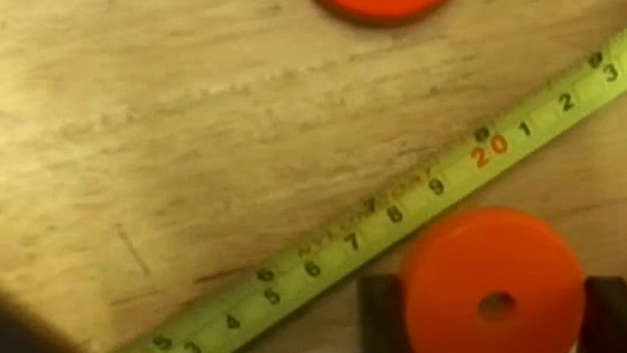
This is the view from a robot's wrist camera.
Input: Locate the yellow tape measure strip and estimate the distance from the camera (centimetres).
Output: (572, 100), 16.6 centimetres
